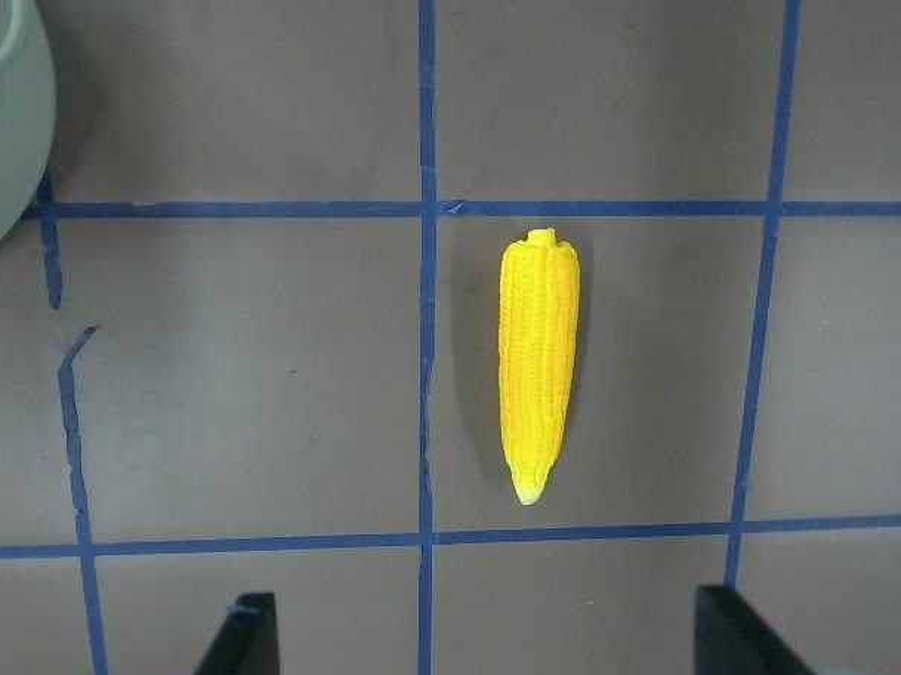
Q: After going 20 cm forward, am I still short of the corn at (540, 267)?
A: Yes.
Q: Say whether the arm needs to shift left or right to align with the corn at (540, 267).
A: right
